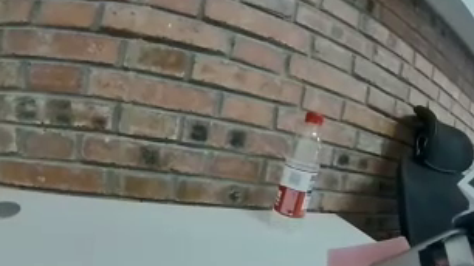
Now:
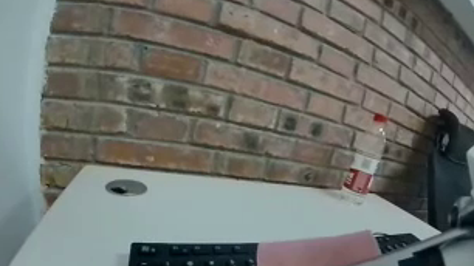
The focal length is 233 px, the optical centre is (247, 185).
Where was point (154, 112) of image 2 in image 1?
[39, 129]
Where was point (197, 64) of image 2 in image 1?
[79, 73]
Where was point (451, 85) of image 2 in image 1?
[430, 79]
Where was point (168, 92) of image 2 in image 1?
[51, 106]
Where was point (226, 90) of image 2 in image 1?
[113, 99]
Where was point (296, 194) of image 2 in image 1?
[209, 217]
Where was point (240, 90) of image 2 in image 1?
[130, 97]
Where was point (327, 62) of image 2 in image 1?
[244, 56]
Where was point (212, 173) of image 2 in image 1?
[109, 195]
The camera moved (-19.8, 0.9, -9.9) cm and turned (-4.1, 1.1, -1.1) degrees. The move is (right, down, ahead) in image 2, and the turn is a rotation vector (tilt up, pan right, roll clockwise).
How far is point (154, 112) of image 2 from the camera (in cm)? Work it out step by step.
Match in image 1: (39, 129)
Lens distortion: too large to triangulate
Depth ≈ 41.8 cm
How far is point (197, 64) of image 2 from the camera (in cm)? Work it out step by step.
Match in image 1: (79, 73)
Lens distortion: too large to triangulate
Depth ≈ 41.3 cm
